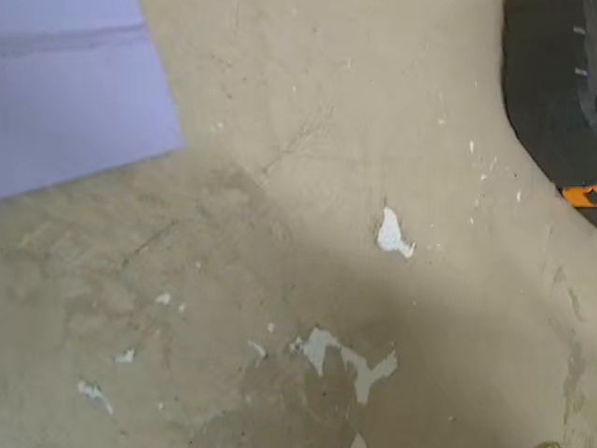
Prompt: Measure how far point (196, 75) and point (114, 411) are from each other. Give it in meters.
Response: 0.108 meters

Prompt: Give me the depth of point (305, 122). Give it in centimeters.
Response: 28.4 centimeters

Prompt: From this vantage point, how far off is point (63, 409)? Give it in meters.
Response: 0.202 meters

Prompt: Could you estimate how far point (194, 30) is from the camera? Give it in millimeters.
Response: 249 millimeters

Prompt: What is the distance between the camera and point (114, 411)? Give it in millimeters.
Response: 212 millimeters

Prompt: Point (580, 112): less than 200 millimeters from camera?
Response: no

